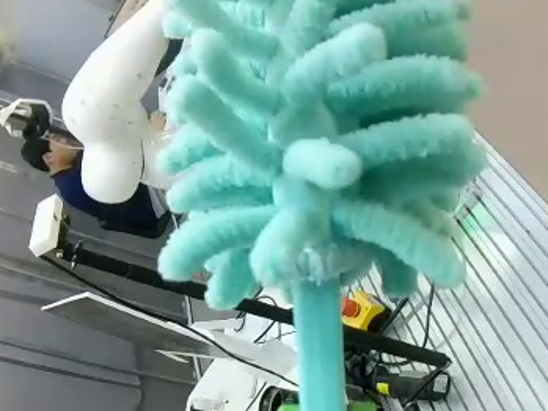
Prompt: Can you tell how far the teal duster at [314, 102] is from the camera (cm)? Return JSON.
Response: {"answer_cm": 10.0}

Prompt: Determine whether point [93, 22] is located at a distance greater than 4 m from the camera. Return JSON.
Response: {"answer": true}

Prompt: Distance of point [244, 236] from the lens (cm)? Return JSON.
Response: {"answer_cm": 10.6}

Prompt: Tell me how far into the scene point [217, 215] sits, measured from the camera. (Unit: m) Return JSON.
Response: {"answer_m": 0.109}

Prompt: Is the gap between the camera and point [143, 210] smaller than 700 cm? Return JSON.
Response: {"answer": true}

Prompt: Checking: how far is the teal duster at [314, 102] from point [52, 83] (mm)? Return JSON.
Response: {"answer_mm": 6801}

